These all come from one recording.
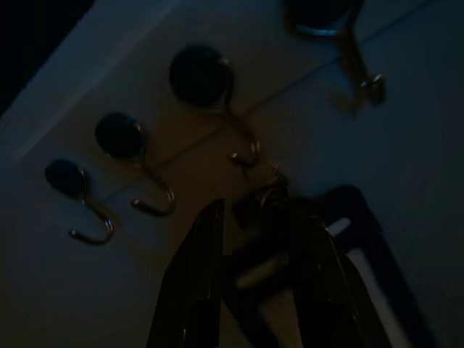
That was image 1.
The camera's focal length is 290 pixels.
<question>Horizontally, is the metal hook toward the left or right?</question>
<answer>left</answer>
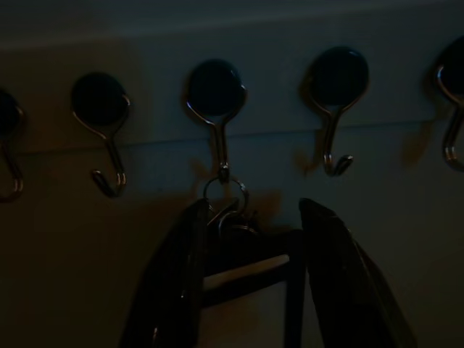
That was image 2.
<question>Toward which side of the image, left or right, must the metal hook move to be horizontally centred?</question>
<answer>left</answer>
